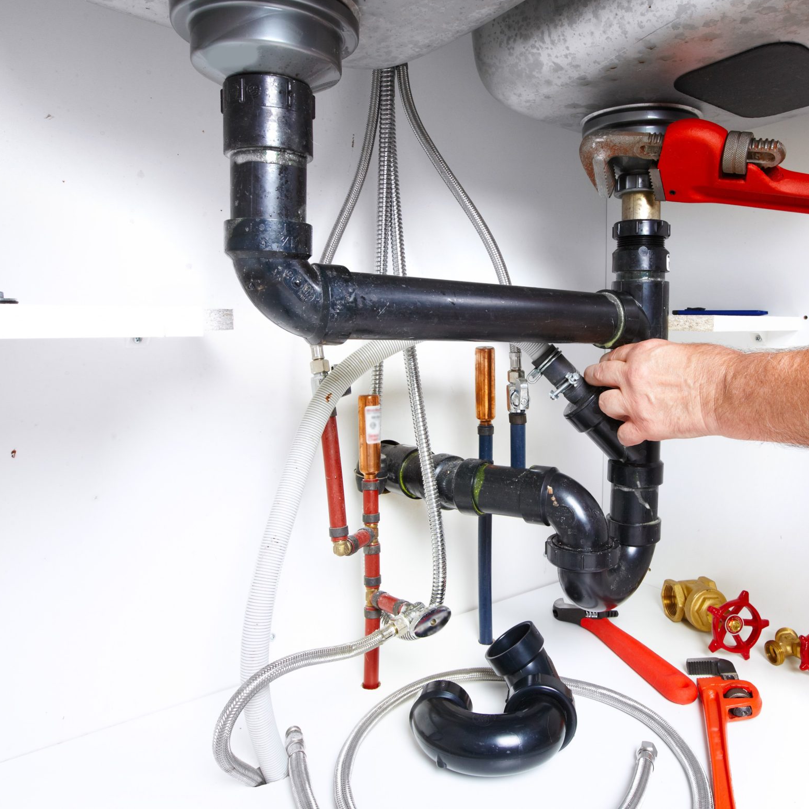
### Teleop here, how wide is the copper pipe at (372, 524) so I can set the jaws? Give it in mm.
15 millimetres

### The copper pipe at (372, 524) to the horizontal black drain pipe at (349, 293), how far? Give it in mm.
283 millimetres

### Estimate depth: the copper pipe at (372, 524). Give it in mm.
713 millimetres

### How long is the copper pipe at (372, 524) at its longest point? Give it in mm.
271 millimetres

